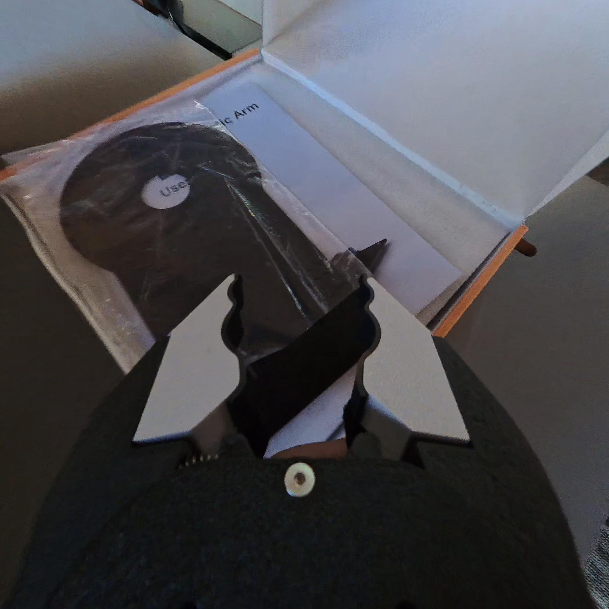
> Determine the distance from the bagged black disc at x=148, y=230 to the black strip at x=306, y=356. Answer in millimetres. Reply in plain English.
About 157 millimetres apart.
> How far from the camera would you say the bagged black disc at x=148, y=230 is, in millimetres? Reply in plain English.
It's 200 millimetres away.
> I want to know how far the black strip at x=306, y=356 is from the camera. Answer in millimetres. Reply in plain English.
The camera is 171 millimetres from the black strip at x=306, y=356.
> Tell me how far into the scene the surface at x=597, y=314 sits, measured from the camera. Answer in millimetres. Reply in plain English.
Approximately 271 millimetres.
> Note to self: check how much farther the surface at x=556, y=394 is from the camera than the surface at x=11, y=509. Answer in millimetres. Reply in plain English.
It's 43 millimetres deeper.
